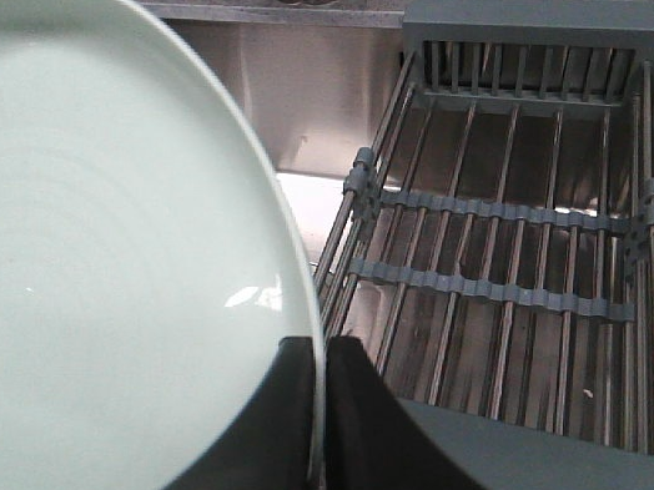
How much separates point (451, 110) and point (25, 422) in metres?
0.44

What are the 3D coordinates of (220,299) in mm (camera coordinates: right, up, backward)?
(-27, -14, -158)

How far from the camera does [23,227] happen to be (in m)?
0.17

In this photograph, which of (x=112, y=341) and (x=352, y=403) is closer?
(x=352, y=403)

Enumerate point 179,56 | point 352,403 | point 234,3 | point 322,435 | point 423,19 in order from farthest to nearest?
1. point 234,3
2. point 423,19
3. point 179,56
4. point 322,435
5. point 352,403

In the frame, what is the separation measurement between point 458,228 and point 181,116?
1.083 feet

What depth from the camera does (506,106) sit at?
0.51 metres

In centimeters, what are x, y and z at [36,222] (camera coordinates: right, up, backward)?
(-8.0, 0.6, -17.1)

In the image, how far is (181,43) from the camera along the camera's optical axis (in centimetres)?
15.2

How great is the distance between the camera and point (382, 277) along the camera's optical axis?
1.421ft

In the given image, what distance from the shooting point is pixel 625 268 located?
39.6 centimetres

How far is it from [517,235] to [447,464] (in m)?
0.39

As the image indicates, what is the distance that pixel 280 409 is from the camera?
0.09 meters

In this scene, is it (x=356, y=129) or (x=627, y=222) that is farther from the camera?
(x=356, y=129)

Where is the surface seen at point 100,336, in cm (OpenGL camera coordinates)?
(-6.0, -2.4, -16.4)

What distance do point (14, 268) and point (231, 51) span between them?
43.3 cm

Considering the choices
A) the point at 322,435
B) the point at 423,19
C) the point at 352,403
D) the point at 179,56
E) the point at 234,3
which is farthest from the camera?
the point at 234,3

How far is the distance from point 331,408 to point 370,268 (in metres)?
0.34

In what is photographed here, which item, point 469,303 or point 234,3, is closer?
point 469,303

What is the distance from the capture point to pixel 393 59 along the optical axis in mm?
520

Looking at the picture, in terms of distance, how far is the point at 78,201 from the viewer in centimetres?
16.8

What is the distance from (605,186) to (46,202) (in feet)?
1.31

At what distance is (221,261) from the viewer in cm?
15.9
